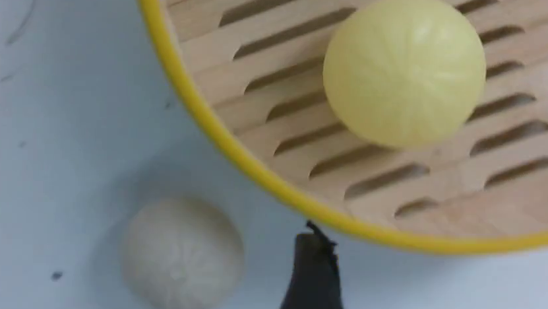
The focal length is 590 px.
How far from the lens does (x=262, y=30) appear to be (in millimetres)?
222

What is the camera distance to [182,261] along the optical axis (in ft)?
0.74

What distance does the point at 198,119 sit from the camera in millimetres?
194

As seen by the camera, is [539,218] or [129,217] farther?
[129,217]

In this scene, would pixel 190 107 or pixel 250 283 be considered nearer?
pixel 190 107

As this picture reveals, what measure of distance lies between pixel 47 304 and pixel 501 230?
19.2 centimetres

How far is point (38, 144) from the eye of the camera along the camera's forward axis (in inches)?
10.00

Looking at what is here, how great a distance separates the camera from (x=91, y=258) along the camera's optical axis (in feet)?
0.86

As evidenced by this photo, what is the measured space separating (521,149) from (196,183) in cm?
13.2

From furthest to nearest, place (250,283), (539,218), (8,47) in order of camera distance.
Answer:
1. (250,283)
2. (8,47)
3. (539,218)

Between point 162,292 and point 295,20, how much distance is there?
0.12m

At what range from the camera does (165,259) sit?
22.7 cm

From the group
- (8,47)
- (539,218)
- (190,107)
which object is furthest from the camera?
(8,47)

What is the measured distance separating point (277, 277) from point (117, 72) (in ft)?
0.38

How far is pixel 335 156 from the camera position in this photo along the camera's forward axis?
0.762 ft

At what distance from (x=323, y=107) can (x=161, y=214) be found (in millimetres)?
76

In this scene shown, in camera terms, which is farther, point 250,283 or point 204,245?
point 250,283

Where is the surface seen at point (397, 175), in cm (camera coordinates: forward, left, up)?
(23.7, -4.9, -0.8)

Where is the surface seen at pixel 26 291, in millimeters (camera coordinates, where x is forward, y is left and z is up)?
(265, 110, -61)

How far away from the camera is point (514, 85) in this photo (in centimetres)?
22.9

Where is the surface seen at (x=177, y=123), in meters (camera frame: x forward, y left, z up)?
(0.255, 0.042, 0.013)

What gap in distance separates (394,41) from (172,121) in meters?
0.11

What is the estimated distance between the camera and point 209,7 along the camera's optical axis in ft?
0.72
